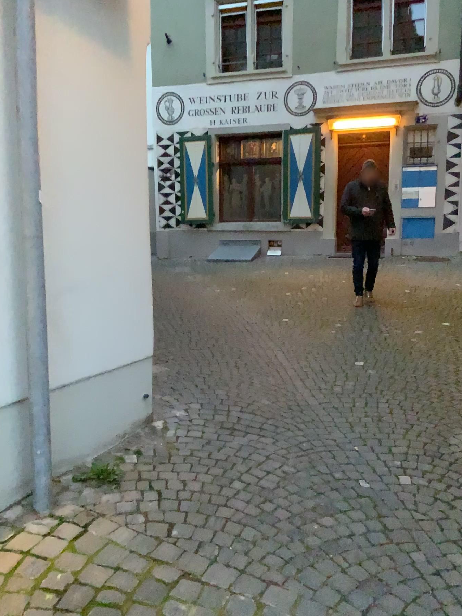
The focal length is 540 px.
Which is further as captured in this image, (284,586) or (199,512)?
(199,512)

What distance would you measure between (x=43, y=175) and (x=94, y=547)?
1462mm

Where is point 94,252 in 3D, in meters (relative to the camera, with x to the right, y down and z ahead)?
(-0.65, -0.26, 2.60)

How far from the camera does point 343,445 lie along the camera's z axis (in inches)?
118

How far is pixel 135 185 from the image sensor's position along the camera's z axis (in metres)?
2.79

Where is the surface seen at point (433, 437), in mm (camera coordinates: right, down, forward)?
(1131, 724, 3056)

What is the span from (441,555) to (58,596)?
138 centimetres

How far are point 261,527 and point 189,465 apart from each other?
58 centimetres

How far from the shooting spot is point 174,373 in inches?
157

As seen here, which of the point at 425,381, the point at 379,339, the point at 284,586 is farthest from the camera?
the point at 379,339

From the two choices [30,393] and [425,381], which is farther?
[425,381]

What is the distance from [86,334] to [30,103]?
3.46 ft

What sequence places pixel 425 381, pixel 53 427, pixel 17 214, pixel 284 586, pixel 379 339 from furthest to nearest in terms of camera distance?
pixel 379 339
pixel 425 381
pixel 53 427
pixel 17 214
pixel 284 586

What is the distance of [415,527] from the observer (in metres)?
2.25

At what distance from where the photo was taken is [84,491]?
7.62 feet

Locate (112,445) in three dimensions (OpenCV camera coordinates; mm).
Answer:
(-601, 696, 2778)

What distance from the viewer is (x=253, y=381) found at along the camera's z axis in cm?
394

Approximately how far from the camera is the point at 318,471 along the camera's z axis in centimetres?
268

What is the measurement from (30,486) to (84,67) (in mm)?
1815

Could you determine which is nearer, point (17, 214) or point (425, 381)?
point (17, 214)

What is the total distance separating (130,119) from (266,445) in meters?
1.84

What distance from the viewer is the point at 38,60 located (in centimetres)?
216

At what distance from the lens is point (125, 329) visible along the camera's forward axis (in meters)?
2.86
